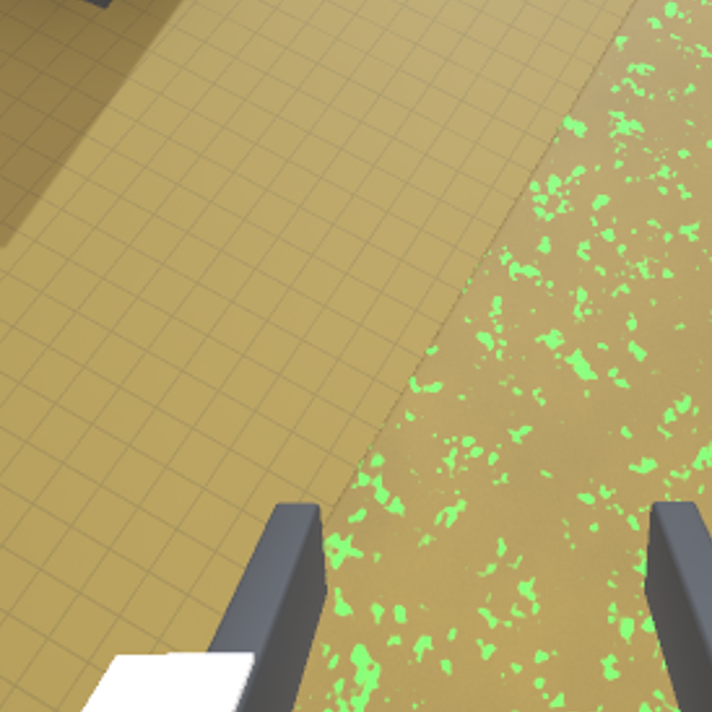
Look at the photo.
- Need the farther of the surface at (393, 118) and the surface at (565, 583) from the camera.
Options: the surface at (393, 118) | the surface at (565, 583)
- the surface at (393, 118)
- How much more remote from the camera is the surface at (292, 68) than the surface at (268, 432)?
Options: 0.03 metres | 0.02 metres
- 0.03 metres
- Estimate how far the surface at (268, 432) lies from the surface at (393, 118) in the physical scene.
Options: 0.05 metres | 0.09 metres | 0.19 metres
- 0.09 metres
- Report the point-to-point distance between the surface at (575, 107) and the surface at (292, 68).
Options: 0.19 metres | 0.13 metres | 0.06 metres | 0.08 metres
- 0.08 metres
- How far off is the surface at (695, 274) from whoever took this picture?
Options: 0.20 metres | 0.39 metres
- 0.20 metres
